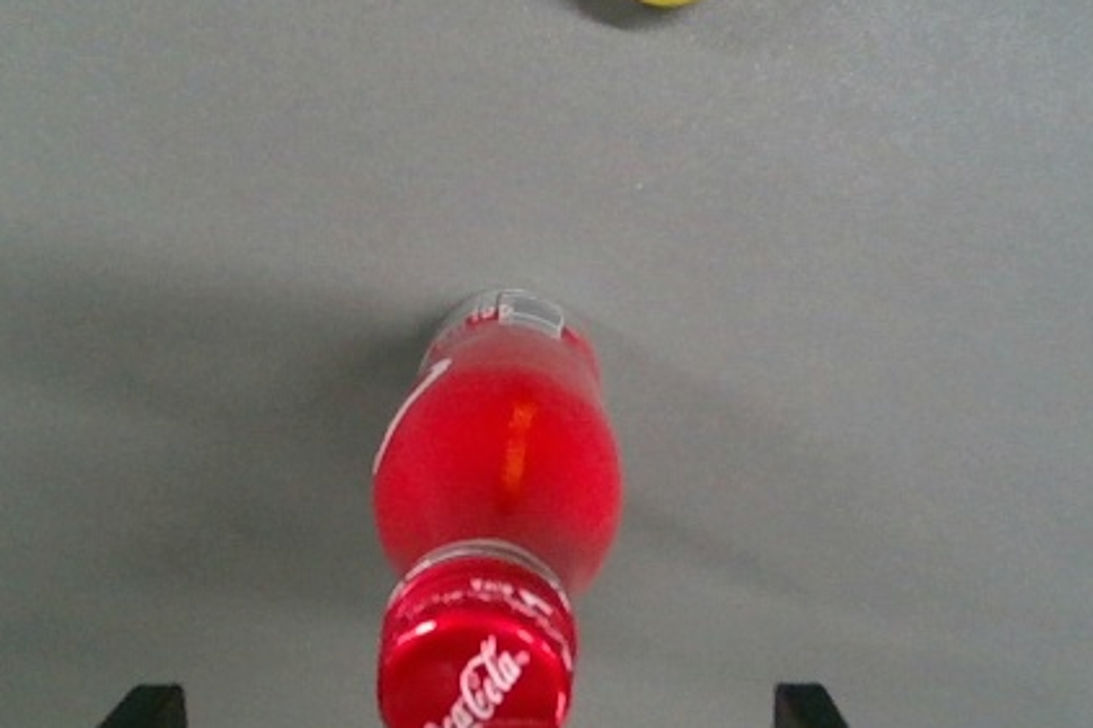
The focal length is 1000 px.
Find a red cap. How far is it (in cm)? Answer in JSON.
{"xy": [476, 664], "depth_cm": 12.5}
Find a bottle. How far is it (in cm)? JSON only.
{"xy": [499, 476], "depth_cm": 16.6}
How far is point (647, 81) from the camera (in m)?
0.286
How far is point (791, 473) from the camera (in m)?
0.313
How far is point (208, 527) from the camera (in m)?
0.314
